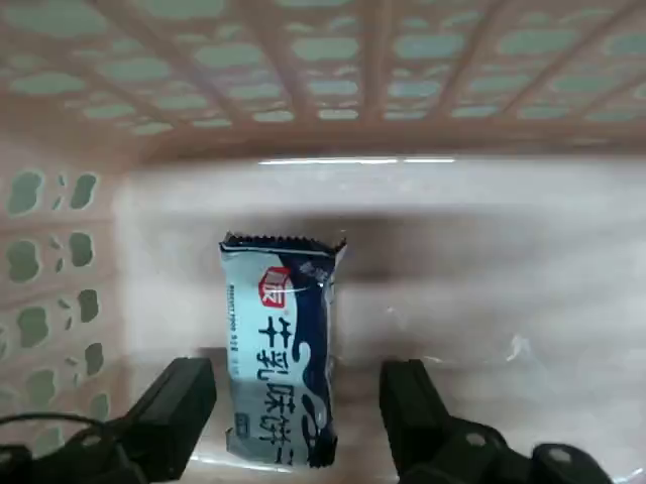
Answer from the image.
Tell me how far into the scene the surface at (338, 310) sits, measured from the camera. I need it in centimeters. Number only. 16.4
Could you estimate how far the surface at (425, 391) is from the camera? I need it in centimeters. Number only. 11.5
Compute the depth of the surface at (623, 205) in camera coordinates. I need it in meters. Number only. 0.148
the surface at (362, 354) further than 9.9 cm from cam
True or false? True.
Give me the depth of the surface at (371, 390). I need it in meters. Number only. 0.168
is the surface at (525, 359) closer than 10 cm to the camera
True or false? False.
